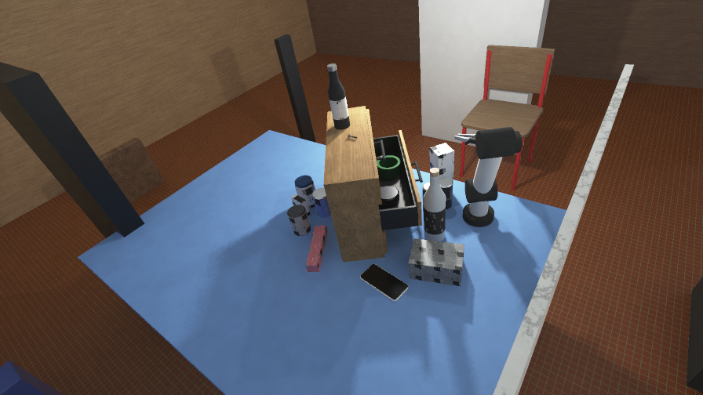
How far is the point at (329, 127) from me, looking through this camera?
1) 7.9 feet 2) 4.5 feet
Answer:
2
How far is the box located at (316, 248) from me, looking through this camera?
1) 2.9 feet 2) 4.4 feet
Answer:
2
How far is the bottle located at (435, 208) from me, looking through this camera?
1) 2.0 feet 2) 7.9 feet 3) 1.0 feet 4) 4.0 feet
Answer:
4
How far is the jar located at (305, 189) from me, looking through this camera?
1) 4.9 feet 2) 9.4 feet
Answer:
1
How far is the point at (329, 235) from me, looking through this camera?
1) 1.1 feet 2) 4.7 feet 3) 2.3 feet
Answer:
2
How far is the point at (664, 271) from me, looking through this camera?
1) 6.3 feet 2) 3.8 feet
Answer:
1
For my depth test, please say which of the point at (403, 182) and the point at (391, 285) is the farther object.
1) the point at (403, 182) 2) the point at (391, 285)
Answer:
1
